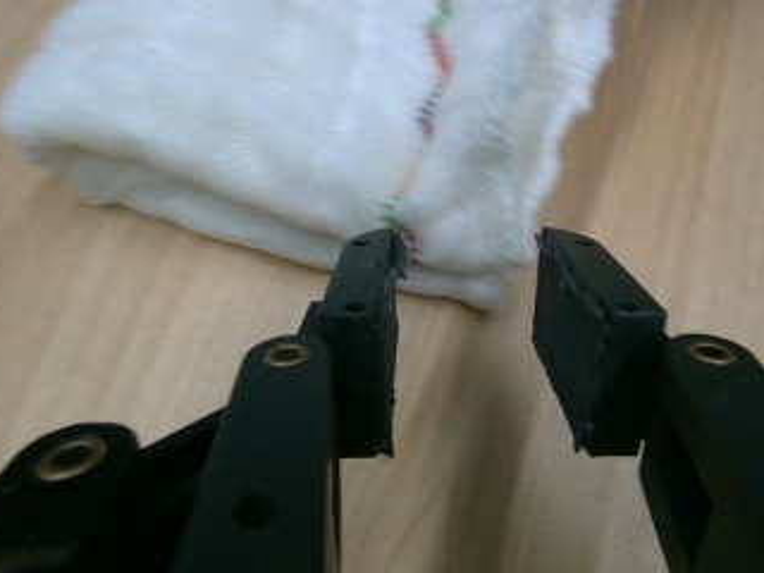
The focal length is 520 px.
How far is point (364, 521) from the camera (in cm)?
11.2
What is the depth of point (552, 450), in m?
0.12
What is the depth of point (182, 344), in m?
0.13
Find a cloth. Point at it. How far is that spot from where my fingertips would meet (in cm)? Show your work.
Where the fingertips would meet: at (478, 296), depth ≈ 11.2 cm
Cloth: at (292, 125), depth ≈ 12.0 cm
Ahead = object depth − fingertip depth = 12.0 − 11.2 = 0.8 cm
Right of the fingertips ≈ -4.2 cm
Down from the fingertips ≈ -3.9 cm
Total distance = √(ahead² + right² + down²) = √(0.8² + (-4.2)² + (-3.9)²) = 5.8 cm
